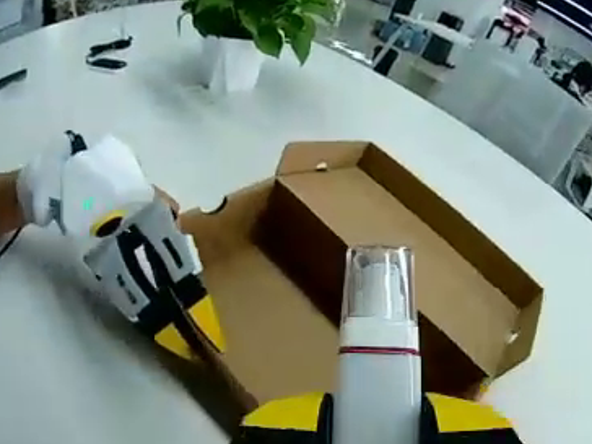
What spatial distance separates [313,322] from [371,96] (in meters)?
0.676

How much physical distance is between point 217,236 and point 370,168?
219 mm

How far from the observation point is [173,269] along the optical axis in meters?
0.254

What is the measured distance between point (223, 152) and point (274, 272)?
0.807 ft

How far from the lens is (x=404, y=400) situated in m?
0.087

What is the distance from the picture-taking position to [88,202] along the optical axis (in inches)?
7.53

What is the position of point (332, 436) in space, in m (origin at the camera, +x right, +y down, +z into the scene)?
(0.008, 0.063, 0.087)

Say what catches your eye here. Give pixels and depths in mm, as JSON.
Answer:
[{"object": "potted plant", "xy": [241, 0], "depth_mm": 534}, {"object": "white pump bottle", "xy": [374, 334], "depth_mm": 100}]

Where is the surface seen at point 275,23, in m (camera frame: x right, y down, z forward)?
(-0.055, -0.383, 0.585)

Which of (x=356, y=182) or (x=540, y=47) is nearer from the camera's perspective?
(x=356, y=182)

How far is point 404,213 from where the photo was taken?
1.317 ft

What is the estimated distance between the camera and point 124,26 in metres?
1.008

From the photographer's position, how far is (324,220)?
32.9 cm

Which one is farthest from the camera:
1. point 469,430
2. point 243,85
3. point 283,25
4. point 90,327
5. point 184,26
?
point 184,26

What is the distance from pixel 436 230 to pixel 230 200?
0.805 feet

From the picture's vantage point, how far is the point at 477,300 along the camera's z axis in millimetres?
316

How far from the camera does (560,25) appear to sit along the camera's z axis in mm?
3401

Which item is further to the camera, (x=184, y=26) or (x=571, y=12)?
(x=571, y=12)
